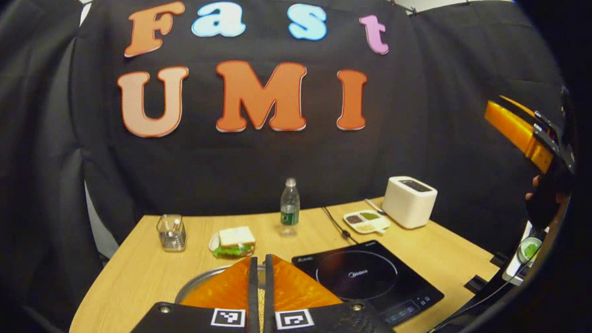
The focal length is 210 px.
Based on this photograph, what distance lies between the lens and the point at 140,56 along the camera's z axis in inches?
20.53

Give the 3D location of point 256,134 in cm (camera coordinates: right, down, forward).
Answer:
(-14.4, -13.5, 76.3)

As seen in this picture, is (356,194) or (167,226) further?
(356,194)

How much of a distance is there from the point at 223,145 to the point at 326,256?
55.3cm

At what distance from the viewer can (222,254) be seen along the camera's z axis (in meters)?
0.516

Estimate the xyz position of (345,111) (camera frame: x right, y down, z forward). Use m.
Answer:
(0.202, -0.243, 0.800)

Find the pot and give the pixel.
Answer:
[202,278]

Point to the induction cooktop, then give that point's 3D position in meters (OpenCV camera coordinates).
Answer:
(365, 284), at (0.167, 0.296, 0.383)

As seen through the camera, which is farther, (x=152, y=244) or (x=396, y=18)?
(x=396, y=18)

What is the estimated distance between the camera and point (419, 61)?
75.3 cm

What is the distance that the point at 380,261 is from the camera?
460mm

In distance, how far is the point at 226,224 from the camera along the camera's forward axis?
2.298 feet

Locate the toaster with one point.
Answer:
(409, 201)

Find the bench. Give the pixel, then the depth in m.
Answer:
[133, 281], 0.324 m

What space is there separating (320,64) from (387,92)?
0.315 meters

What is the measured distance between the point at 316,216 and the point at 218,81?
2.223 ft

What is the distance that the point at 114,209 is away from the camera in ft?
2.177

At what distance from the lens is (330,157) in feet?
2.729

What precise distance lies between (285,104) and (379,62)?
1.605 ft

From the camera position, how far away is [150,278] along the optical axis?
1.180 ft

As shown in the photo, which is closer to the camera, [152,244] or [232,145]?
[152,244]
